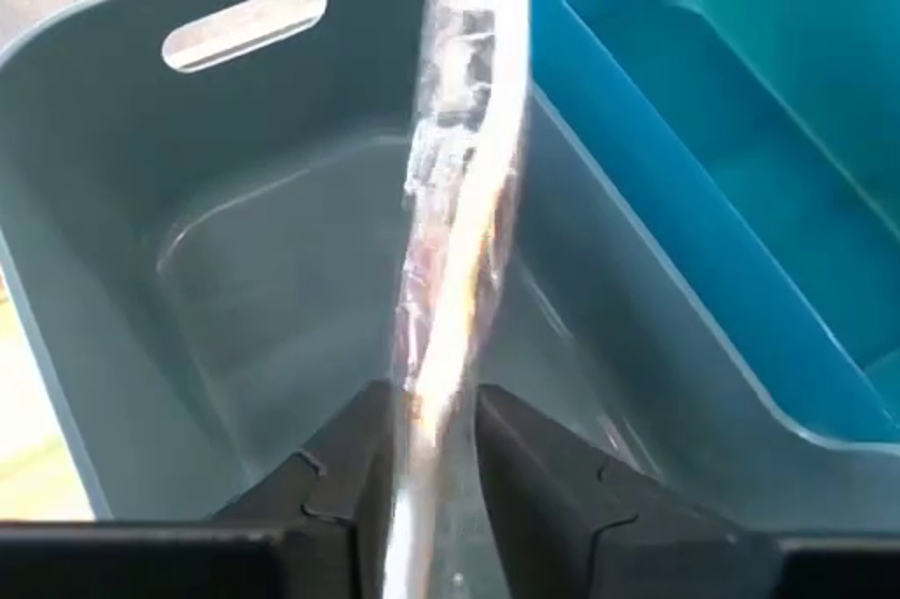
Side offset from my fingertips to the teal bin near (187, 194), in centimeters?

7.6 cm left

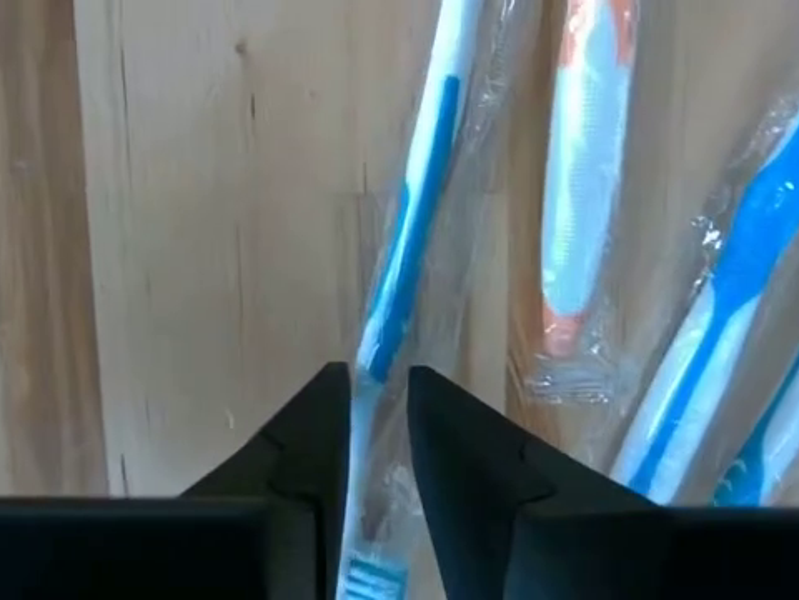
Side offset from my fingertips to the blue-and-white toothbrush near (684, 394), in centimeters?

7.7 cm right

